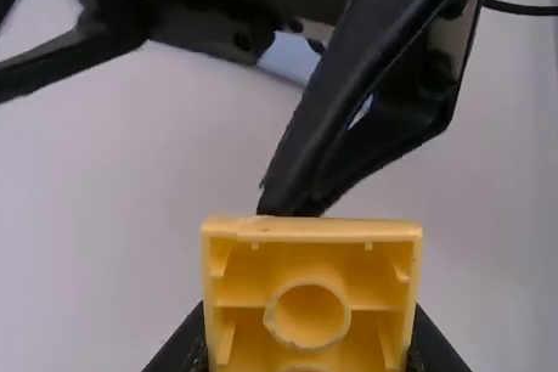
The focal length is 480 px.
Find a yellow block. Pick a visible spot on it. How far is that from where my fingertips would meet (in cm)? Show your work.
Where the fingertips would meet: pixel (298, 326), depth ≈ 9.5 cm
Yellow block: pixel (311, 296), depth ≈ 7.6 cm
Forward = object depth - fingertip depth = 7.6 - 9.5 = -1.9 cm
Right of the fingertips ≈ 0.2 cm
Down from the fingertips ≈ -1.2 cm
Total distance = √(forward² + right² + down²) = √((-1.9)² + 0.2² + (-1.2)²) = 2.3 cm
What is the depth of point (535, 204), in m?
0.432
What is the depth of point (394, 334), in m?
0.077
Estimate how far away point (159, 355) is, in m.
0.069
